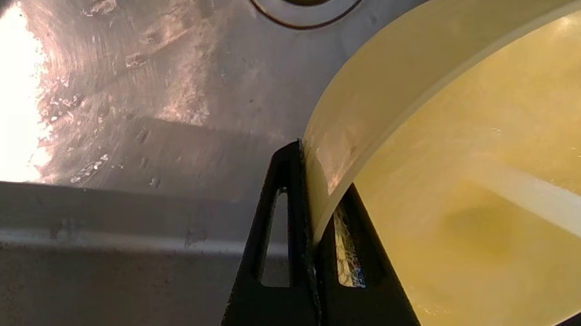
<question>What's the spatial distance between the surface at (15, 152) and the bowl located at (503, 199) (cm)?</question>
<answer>Best guess: 28.9 cm.</answer>
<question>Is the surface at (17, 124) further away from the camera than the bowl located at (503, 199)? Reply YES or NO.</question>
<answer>YES.</answer>
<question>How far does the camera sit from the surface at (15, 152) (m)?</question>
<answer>Roughly 0.275 m from the viewpoint.</answer>
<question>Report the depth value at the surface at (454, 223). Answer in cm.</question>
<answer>About 17.4 cm from the camera.</answer>
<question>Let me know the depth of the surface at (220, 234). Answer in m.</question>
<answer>I'd estimate 0.376 m.</answer>
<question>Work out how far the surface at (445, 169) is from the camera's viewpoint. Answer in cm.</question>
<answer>The surface at (445, 169) sits about 17.2 cm away.</answer>
